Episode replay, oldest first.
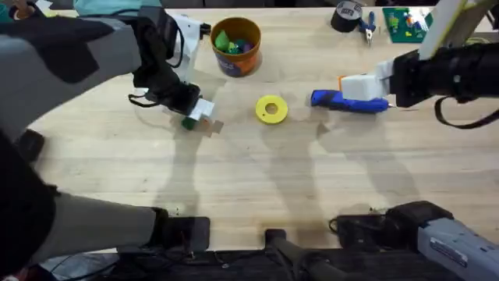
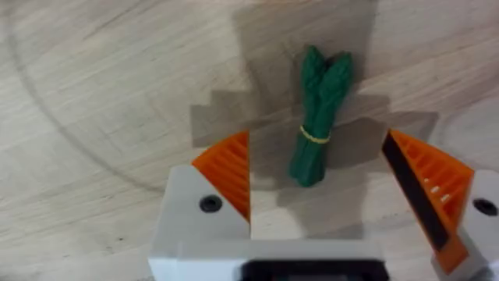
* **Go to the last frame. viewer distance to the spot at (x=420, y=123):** 20 centimetres
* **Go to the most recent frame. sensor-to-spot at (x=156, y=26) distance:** 17 centimetres
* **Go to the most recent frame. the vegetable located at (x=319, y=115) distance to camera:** 18 centimetres
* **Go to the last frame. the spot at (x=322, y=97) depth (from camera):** 18 centimetres
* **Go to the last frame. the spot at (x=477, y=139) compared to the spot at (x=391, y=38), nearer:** The spot at (x=391, y=38)
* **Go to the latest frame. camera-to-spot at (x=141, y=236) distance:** 25 centimetres
